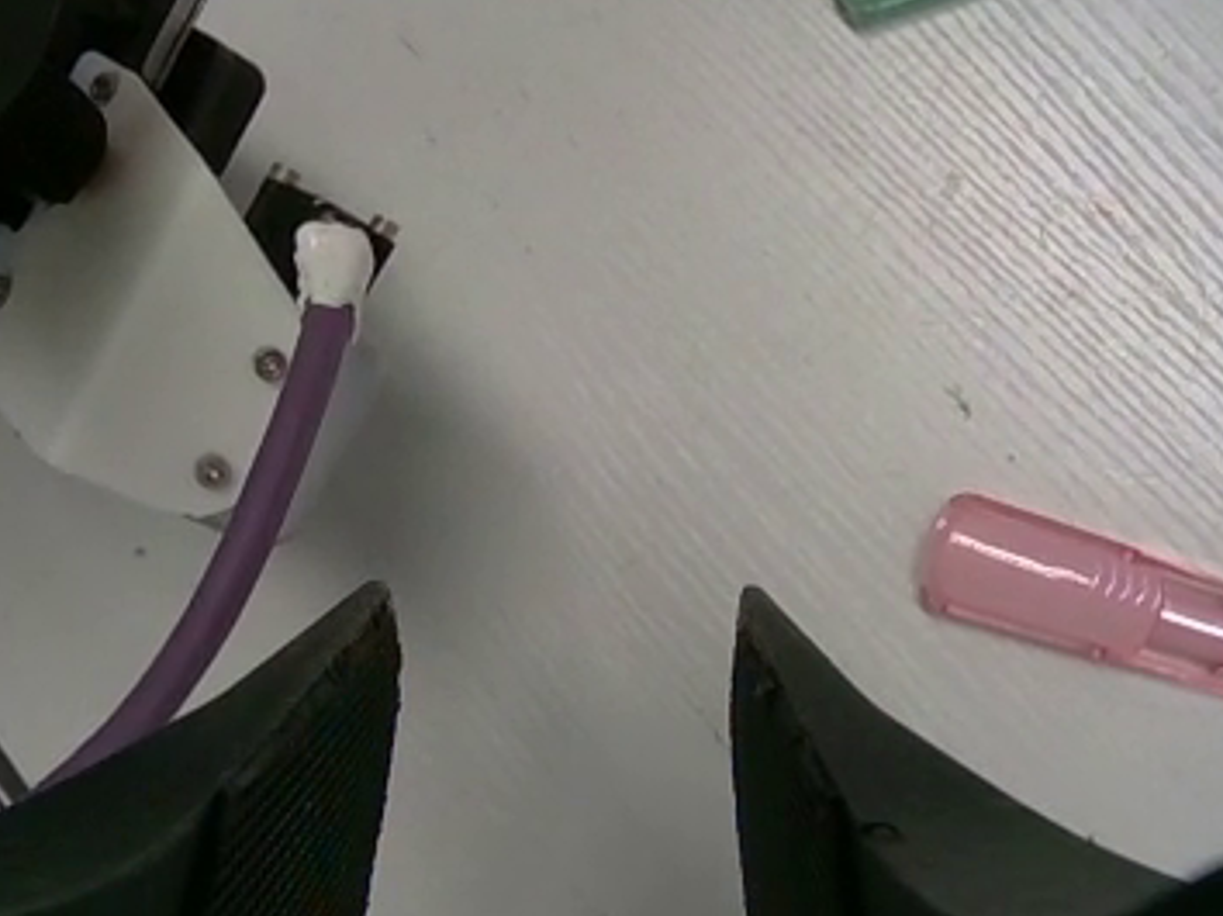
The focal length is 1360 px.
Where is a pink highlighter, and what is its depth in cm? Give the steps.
Location: (1007, 568)
Edges: (1113, 661), (1147, 559)
Apparent size = √((1147 - 1113)² + (661 - 559)²) = 108 px
Physical size ≈ 2.3 cm
Depth = focal length × physical size / apparent size = 1360 × 2.3 / 108 = 29.0 cm
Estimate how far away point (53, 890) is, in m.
0.068
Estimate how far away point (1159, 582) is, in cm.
28.4
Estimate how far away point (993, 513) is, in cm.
29.3
